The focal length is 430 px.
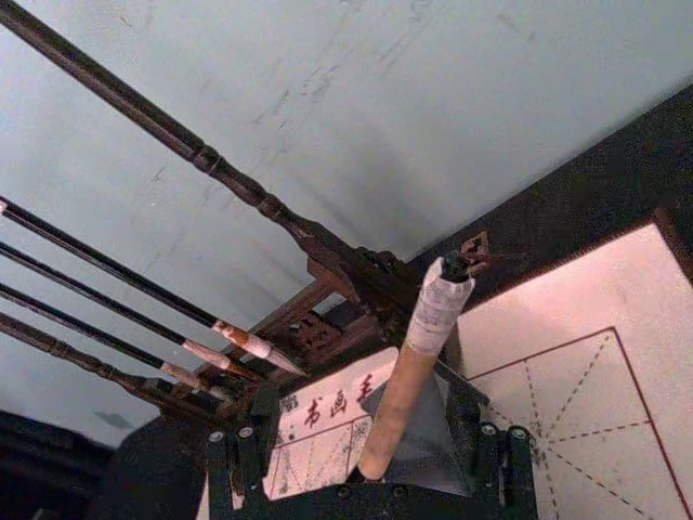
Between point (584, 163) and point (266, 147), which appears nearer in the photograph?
point (584, 163)

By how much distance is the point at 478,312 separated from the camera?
0.974 feet

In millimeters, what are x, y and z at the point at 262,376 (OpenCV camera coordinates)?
(-67, 96, 352)

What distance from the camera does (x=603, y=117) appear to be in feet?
0.960

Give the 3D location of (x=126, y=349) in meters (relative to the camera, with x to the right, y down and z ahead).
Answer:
(-0.164, 0.067, 0.320)

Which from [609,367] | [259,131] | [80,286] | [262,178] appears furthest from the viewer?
[262,178]

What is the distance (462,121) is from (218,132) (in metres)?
0.186

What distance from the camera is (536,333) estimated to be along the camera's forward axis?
0.826 feet

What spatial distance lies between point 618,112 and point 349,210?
21.1 centimetres

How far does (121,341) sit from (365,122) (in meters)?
0.245

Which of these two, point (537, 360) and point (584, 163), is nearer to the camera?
point (537, 360)

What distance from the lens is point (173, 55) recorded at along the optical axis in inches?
11.48

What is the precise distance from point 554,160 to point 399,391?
0.246 metres

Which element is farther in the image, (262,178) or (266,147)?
(262,178)

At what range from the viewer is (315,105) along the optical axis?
309mm

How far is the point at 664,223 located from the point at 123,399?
786mm

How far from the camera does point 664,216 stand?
0.226 metres

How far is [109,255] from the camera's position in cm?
45.4

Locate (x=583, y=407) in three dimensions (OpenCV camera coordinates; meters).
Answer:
(0.118, 0.073, 0.209)

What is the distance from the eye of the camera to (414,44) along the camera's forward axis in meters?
0.272

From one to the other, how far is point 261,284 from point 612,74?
0.356 m

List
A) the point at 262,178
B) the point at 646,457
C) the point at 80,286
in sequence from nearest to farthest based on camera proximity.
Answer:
the point at 646,457
the point at 80,286
the point at 262,178

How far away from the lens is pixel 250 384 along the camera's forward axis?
0.362 m
